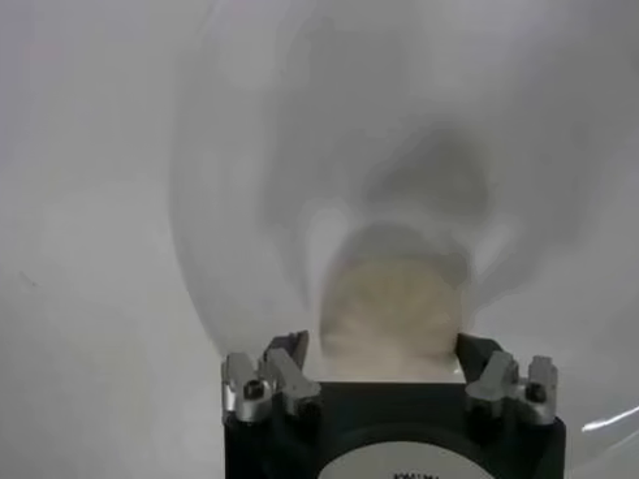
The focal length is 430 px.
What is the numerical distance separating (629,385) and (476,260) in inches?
4.45

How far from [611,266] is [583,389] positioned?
0.239 ft

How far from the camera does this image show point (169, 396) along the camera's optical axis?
0.904ft

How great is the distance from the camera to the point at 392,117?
235 mm

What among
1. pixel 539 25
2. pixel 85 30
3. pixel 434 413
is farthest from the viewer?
pixel 85 30

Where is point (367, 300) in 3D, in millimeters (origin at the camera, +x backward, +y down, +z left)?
(-257, 36, -29)

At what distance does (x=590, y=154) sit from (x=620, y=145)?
0.62 inches

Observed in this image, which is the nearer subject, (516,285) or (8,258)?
(516,285)

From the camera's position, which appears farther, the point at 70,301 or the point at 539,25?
the point at 70,301

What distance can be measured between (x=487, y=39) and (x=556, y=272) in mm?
132

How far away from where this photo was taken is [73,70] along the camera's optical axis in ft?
0.877

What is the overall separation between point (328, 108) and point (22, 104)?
0.184 m

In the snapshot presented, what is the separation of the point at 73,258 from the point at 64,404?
94 mm

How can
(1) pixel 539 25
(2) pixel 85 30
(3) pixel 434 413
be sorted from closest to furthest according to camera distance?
1. (3) pixel 434 413
2. (1) pixel 539 25
3. (2) pixel 85 30

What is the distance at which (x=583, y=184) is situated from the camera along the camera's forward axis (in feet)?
0.724

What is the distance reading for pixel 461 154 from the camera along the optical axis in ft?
0.759

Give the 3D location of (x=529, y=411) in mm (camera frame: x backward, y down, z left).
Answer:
(-139, 58, -71)

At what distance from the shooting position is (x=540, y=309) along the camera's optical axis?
9.15 inches

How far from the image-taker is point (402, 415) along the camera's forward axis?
0.143 metres

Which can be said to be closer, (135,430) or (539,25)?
(539,25)

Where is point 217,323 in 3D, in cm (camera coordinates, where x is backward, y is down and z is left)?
(-25.9, 4.9, 5.9)

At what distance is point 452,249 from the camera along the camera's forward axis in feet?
0.781

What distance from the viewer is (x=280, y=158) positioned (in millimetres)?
245
